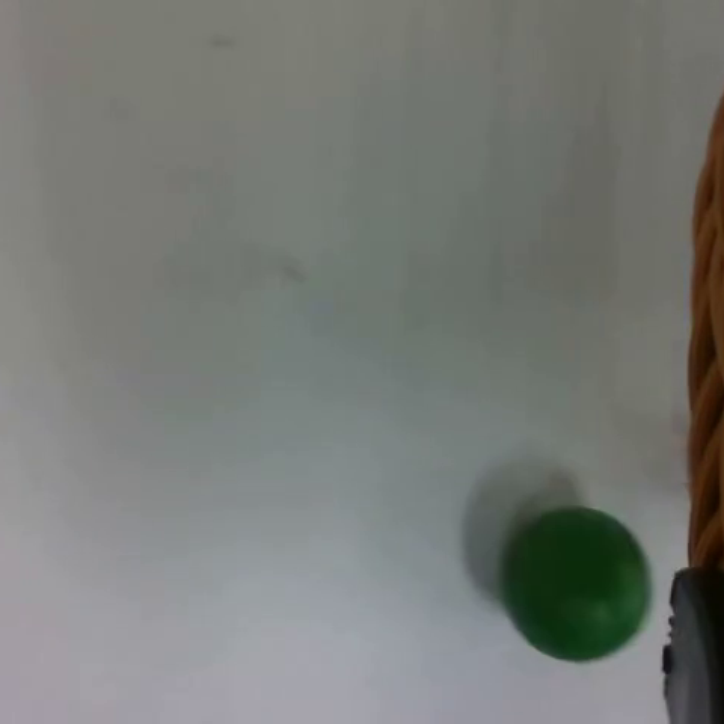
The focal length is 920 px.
The green ball is roughly 4.1 cm across.
